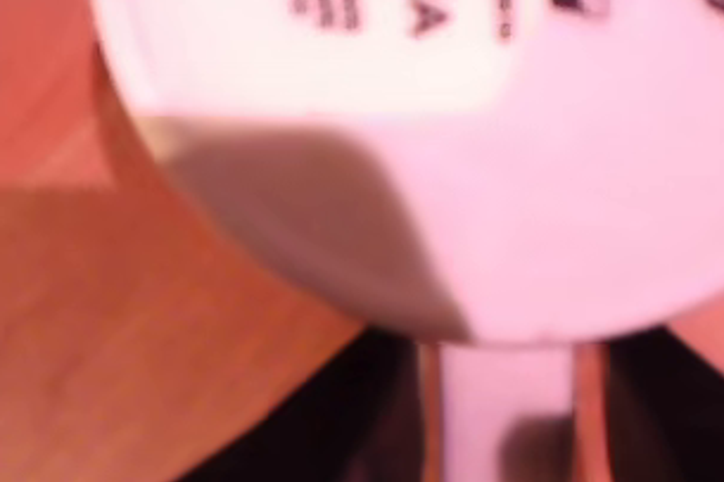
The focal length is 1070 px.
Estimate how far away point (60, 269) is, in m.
0.168
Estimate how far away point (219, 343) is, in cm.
16.9
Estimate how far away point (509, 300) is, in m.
0.088
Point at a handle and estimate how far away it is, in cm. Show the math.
Position in the image: (506, 447)
Edges: (445, 448), (570, 448)
Size in the image = 570 − 445 = 125 px
True size ≈ 1.3 cm
Distance from the camera = focal length × true size ÷ size in the image = 1070 × 1.3 ÷ 125 = 11.1 cm
